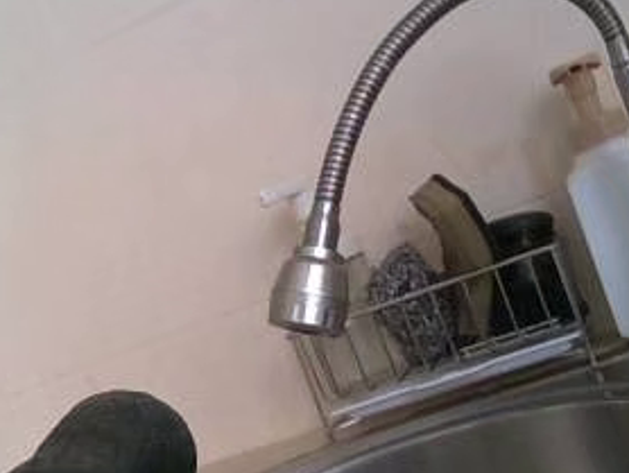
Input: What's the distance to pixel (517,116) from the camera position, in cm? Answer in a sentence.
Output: Along the camera's viewing axis, pixel (517,116) is 64.0 cm out.
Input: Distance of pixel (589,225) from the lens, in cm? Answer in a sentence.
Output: Pixel (589,225) has a depth from the camera of 58.2 cm.
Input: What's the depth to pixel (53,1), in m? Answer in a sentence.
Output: In camera coordinates, pixel (53,1) has a depth of 0.751 m.
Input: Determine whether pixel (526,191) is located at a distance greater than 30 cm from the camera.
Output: yes
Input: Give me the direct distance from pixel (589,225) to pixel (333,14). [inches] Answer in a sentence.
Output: Pixel (589,225) and pixel (333,14) sit about 9.4 in from each other.
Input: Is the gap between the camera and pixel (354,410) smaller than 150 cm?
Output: yes
